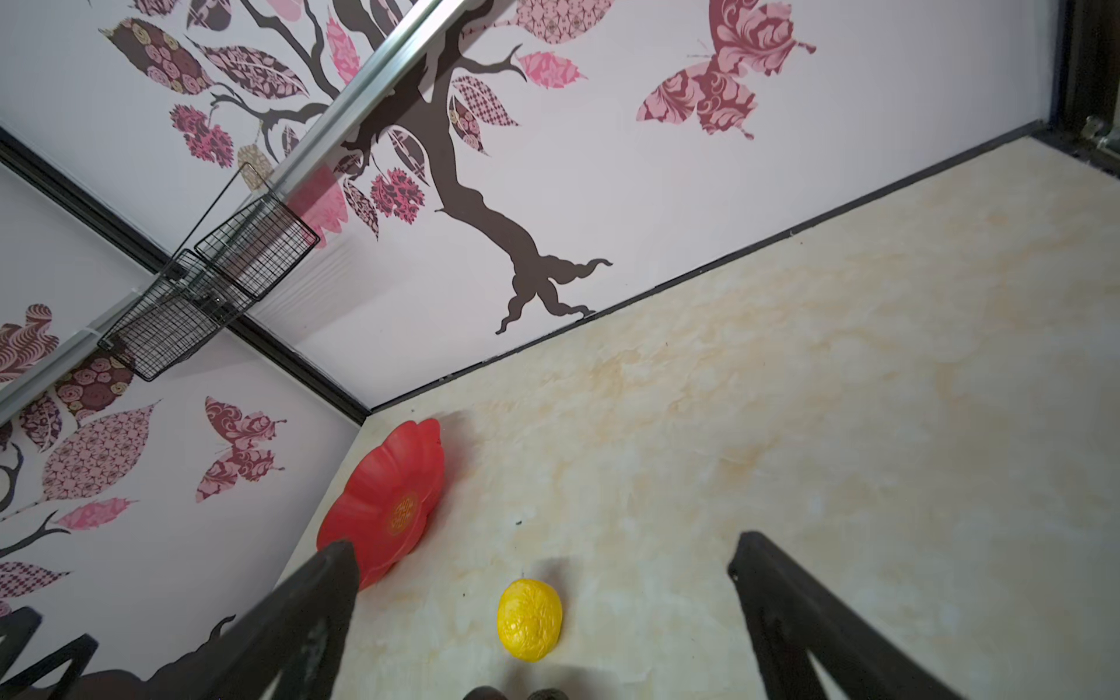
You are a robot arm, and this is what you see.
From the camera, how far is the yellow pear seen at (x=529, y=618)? 12.9 inches
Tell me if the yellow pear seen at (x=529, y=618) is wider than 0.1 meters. No
